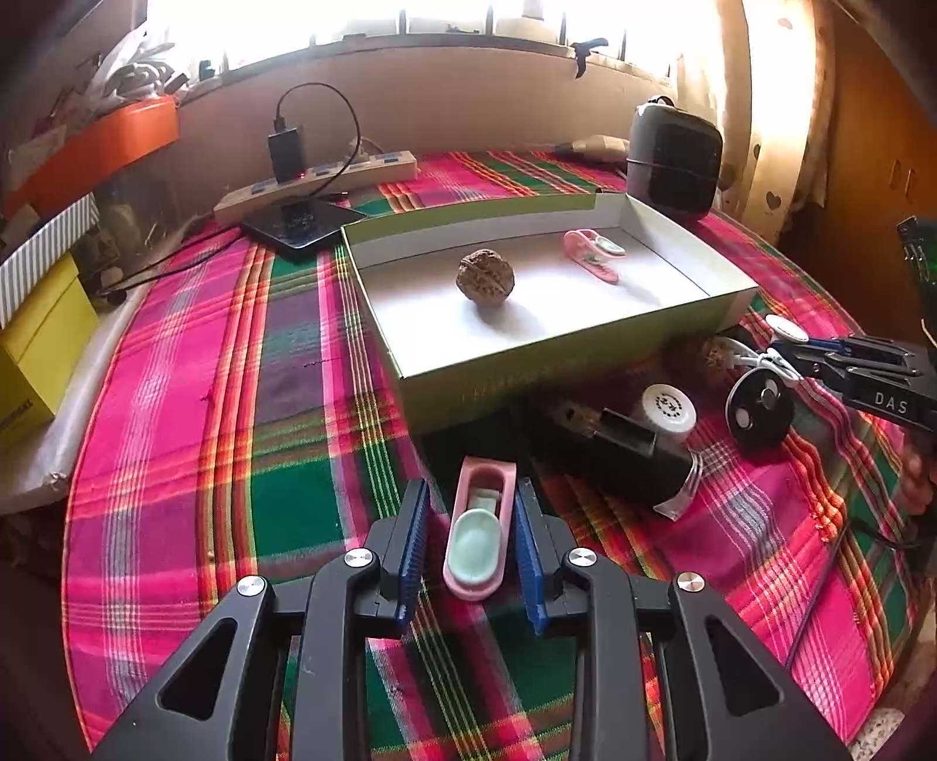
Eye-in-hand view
Need to know the nearer one: the pink clip at (476, 548) or the white cap at (668, 410).
A) the pink clip B) the white cap
Answer: A
Can you estimate how wide the pink clip at (476, 548) actually is?
A) 3.8 cm B) 1.7 cm
Answer: B
Measure the width of the walnut from the image.
A) 3.2 cm B) 1.0 cm C) 0.5 cm D) 1.8 cm
Answer: A
What's the camera depth reading for the walnut?
A) 18.3 cm B) 42.1 cm C) 27.8 cm D) 12.1 cm
Answer: A
